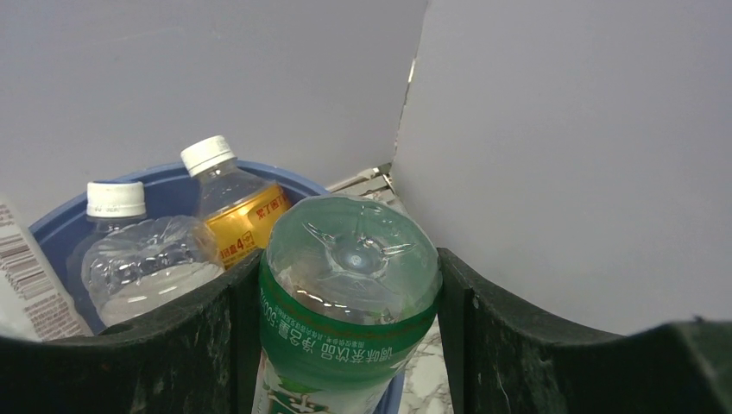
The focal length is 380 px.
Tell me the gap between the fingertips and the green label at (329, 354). Roughly 4.5 cm.
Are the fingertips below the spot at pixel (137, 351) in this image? No.
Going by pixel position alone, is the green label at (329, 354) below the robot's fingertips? Yes.
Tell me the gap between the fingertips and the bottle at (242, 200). Roughly 11.1 cm.
